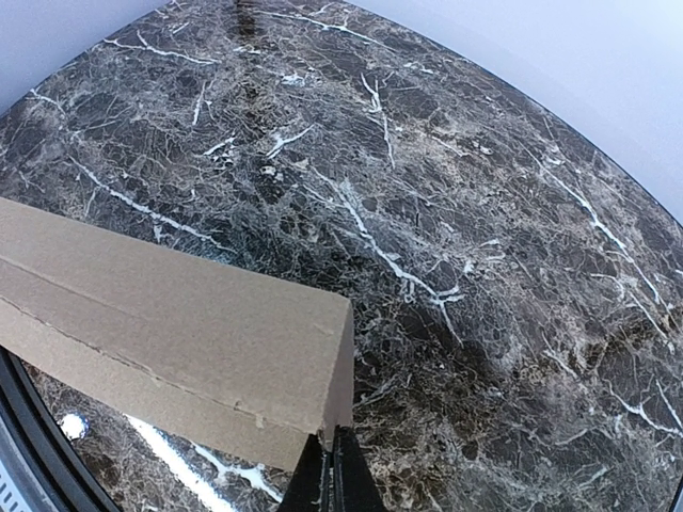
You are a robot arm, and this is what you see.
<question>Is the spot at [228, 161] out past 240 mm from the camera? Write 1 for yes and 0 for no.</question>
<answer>1</answer>
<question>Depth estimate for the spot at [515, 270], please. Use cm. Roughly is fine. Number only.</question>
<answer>34</answer>
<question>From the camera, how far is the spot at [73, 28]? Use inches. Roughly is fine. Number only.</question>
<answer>18</answer>
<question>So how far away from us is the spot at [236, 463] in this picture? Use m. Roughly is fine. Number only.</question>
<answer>0.25</answer>
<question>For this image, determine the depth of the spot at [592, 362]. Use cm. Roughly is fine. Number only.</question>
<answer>30</answer>
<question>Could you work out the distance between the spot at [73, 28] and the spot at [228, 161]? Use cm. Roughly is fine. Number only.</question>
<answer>50</answer>
